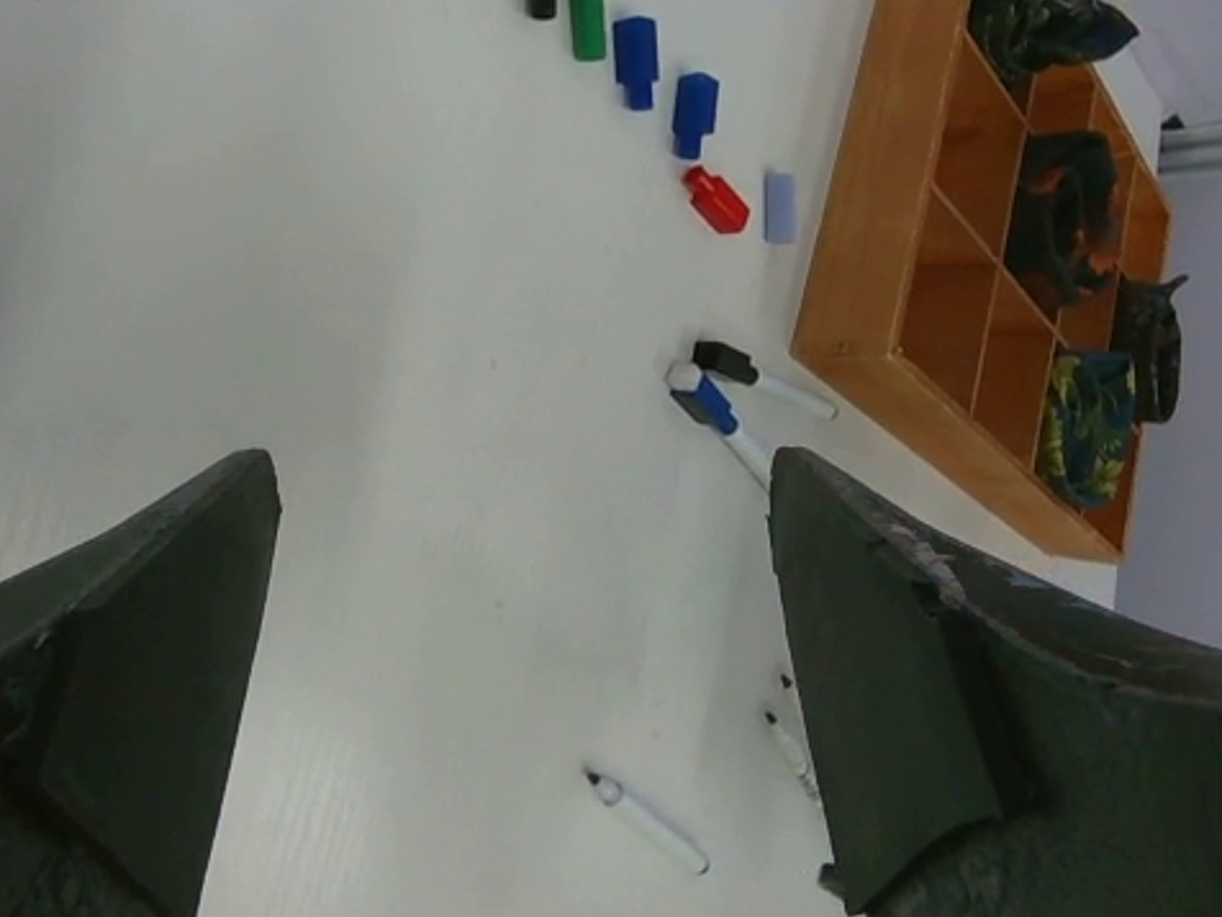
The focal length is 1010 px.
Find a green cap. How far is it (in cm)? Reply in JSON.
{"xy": [589, 42], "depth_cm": 35.7}
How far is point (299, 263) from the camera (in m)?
0.28
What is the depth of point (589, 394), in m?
0.37
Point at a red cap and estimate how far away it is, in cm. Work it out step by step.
Pixel: (714, 199)
Opposite edges: (687, 172), (743, 229)
Apparent size = √((743 - 687)² + (229 - 172)²) = 80 px
Real size ≈ 3.4 cm
Distance from the camera = focal length × real size / apparent size = 1010 × 3.4 / 80 = 42.9 cm
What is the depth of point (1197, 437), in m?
0.82
